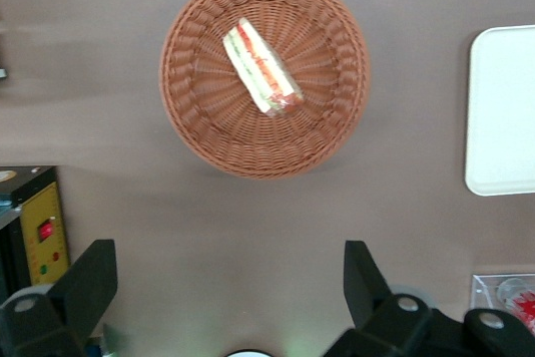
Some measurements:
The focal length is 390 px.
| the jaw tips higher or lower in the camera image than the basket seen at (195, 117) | Lower. |
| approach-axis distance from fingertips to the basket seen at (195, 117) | 428 millimetres. |
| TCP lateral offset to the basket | 86 millimetres to the left. |
